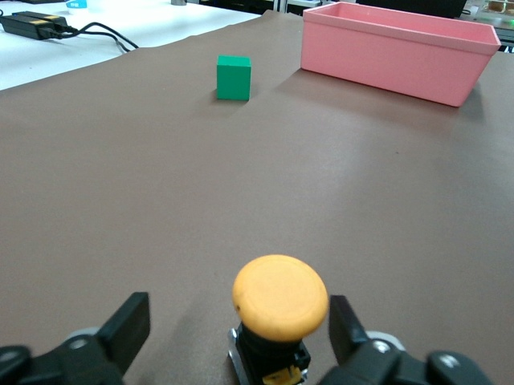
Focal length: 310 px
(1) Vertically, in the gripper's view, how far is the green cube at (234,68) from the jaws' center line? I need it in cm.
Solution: up by 21.6 cm
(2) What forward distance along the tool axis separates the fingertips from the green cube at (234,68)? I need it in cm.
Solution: about 28.8 cm
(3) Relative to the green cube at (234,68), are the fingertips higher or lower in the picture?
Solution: lower
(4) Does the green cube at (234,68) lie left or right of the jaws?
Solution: left
